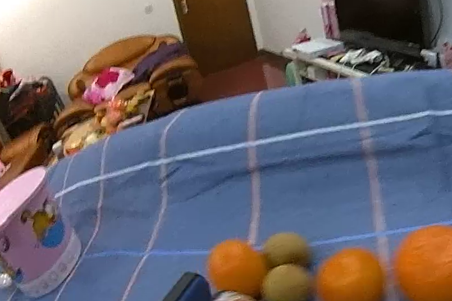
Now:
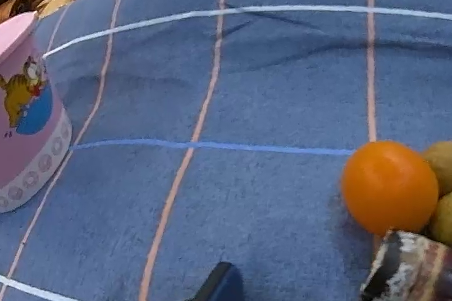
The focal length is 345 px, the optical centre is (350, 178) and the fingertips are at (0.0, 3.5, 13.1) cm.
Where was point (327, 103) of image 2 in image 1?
[227, 217]
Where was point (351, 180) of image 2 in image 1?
[210, 267]
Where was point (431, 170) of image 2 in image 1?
[261, 255]
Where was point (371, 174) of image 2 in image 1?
[218, 261]
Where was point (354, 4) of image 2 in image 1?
[240, 142]
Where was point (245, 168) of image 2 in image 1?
[173, 265]
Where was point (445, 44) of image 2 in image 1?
[304, 156]
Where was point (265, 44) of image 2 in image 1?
[190, 181]
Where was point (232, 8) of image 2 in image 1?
[168, 157]
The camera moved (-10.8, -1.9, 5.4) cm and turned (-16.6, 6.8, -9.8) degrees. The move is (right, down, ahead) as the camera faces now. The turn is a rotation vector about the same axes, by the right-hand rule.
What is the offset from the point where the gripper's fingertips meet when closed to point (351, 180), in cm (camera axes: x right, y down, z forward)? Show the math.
Same point in image 1: (210, 267)
Lens distortion: too large to triangulate
Estimated depth ≈ 12.5 cm
Right of the camera = (x - centre x) * depth / focal length = (351 - 350) * 12.5 / 345 = 0.0 cm
Down from the camera = (y - centre y) * depth / focal length = (180 - 178) * 12.5 / 345 = 0.1 cm
From the fingertips = (right, down, depth) - fingertips = (0.0, 0.1, 12.5) - (0.0, 3.5, 13.1) = (0.0, -3.4, -0.6) cm
Would the fingertips close on that exact spot? no
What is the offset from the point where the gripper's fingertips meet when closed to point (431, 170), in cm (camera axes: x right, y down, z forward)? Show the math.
Same point in image 1: (261, 255)
Lens distortion: small
Corrected for the turn = (261, 255) rotated by (16.6, -6.8, 9.8) degrees = (214, 135)
Parallax in x = 214 - 431 = -217 px
Pixels from centre = 214 - 350 = -136 px
Depth = (focal length * move right - pixels from centre * move ahead) / parallax = (345 * (-10.8) - (-136) * 5.4) / (-217) = (-3726 - (-734.4)) / (-217) = -2991.6 / (-217) = 13.8 cm
Right of the camera = (x - centre x) * depth / focal length = (431 - 350) * 13.8 / 345 = 3.2 cm
Down from the camera = (y - centre y) * depth / focal length = (170 - 178) * 13.8 / 345 = -0.3 cm
From the fingertips = (right, down, depth) - fingertips = (3.2, -0.3, 13.8) - (0.0, 3.5, 13.1) = (3.2, -3.8, 0.7) cm
Would the fingertips close on that exact spot? no
